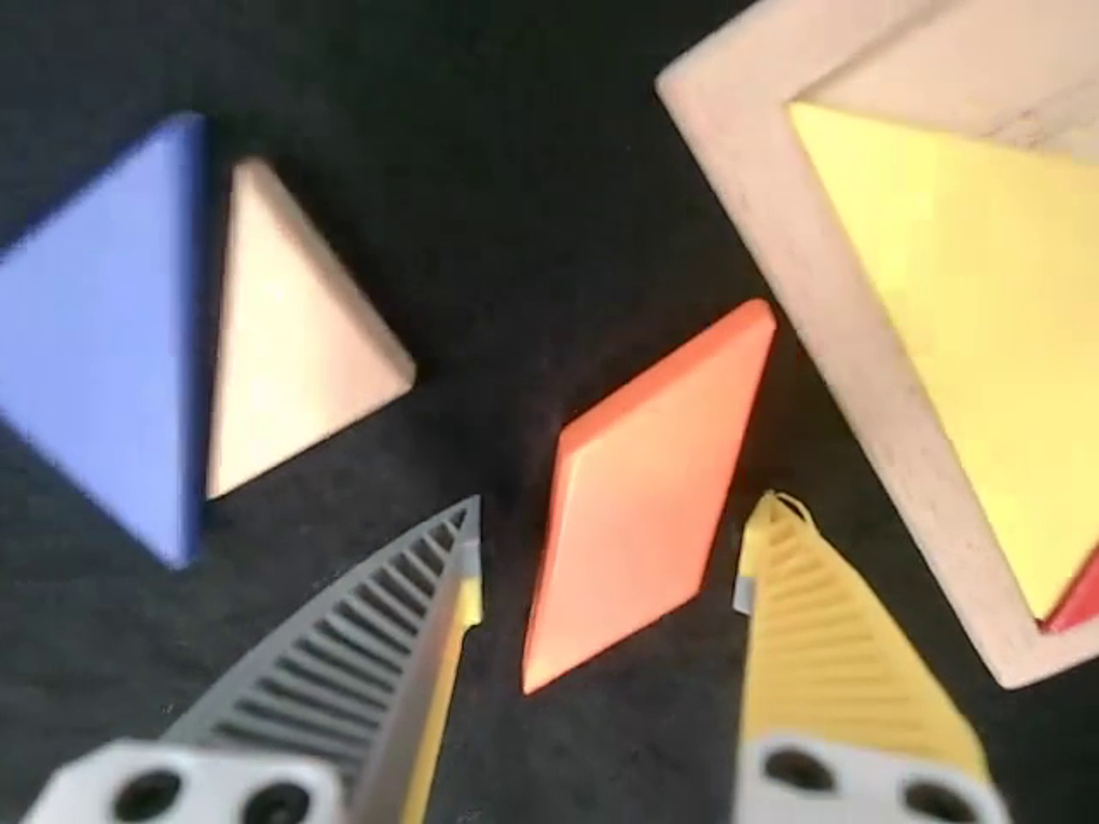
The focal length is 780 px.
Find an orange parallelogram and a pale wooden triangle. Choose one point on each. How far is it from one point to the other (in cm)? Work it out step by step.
Orange parallelogram: at (644, 490), depth ~ 11.0 cm
Pale wooden triangle: at (294, 352), depth ~ 9.7 cm
Difference in the image plane ~ 4.9 cm
Depth difference = 11.0 - 9.7 = 1.3 cm
Straight-line distance = sqrt(difference in the image plane**2 + depth difference**2) = sqrt(4.9**2 + 1.3**2) = 5.1 cm
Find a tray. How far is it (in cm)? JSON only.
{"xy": [825, 292], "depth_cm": 9.9}
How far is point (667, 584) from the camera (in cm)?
12.0
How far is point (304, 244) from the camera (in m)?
0.094
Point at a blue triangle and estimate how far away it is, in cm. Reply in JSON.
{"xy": [103, 328], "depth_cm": 9.5}
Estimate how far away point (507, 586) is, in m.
0.127
